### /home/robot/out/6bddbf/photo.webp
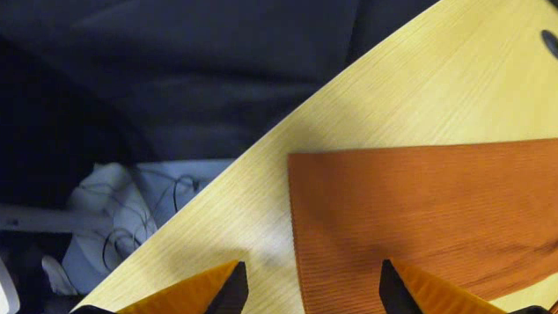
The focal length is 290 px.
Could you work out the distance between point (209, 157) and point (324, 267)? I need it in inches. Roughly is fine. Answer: 37 inches
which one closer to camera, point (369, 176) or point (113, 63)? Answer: point (369, 176)
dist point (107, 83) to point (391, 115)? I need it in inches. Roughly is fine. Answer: 31 inches
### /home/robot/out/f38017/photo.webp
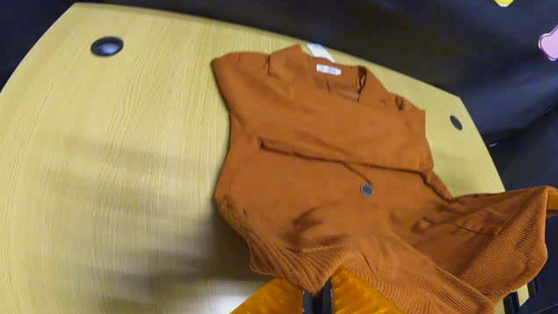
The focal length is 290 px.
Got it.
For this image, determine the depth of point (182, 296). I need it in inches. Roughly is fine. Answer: 10 inches
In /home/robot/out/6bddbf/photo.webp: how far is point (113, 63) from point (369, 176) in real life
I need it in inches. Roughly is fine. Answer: 28 inches
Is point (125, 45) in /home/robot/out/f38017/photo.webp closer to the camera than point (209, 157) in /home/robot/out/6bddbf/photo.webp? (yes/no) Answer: yes
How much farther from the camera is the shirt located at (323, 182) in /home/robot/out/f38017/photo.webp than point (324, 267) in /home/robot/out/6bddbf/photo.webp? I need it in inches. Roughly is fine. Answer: 8 inches
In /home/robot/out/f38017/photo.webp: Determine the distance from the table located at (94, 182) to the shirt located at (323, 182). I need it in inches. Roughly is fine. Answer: 12 inches
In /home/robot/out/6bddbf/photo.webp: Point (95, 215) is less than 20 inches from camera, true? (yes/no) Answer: no
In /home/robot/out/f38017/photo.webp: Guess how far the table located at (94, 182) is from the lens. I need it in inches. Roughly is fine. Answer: 11 inches
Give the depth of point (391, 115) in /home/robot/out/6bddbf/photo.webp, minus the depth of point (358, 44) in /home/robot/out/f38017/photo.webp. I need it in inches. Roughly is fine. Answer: -13 inches
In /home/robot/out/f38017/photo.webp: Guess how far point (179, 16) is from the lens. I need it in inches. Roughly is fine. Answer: 17 inches
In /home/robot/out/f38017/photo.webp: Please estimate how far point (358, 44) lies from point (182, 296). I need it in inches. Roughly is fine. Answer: 22 inches
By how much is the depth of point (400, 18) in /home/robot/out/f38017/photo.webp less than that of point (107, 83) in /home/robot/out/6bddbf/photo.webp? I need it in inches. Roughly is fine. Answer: 10 inches
